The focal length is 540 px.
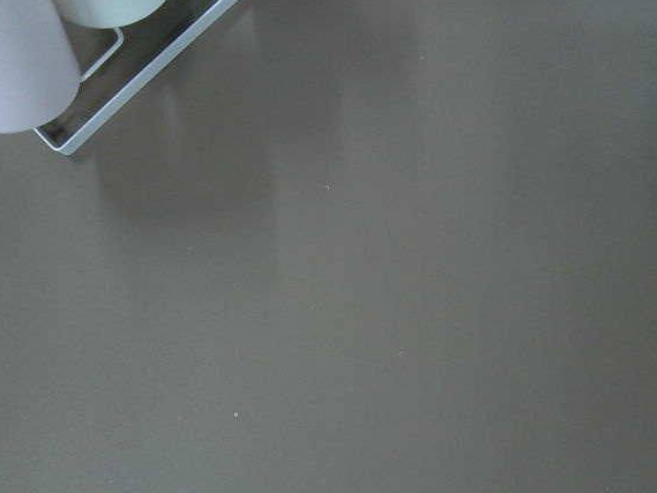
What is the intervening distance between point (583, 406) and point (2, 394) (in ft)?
1.32

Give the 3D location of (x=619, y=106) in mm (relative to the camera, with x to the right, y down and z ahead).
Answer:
(206, -99, 376)

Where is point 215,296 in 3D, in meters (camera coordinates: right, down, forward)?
(-0.079, 0.035, 0.375)

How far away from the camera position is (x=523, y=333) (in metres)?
0.37

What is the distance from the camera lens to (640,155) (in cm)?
37.3

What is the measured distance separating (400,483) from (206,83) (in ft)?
1.02

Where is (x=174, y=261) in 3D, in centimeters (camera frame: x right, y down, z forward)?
(-10.7, 1.1, 37.7)

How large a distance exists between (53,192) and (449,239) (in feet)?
0.92

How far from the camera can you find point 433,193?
37.5 centimetres

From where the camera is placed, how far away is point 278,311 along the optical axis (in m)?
0.37

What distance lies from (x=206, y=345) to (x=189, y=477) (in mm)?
91

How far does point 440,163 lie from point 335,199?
0.08m

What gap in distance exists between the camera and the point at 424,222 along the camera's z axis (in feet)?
1.23

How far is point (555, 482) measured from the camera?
36.2cm

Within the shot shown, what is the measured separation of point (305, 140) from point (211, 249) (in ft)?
0.33

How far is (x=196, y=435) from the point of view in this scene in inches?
14.56

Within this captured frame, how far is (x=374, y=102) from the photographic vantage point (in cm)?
38.0

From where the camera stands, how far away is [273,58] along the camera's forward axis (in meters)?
0.38
